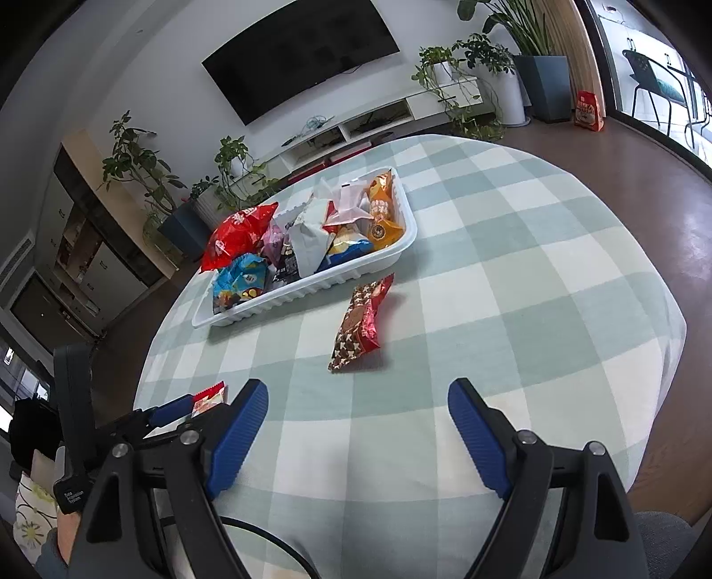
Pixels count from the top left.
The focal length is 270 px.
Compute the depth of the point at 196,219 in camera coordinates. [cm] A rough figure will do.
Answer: 210 centimetres
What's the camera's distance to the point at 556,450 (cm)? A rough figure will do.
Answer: 6 centimetres
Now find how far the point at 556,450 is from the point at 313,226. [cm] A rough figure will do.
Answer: 24 centimetres
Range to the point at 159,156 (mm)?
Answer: 1770 millimetres
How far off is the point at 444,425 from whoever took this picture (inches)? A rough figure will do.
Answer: 5 inches
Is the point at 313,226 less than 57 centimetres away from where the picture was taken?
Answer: yes
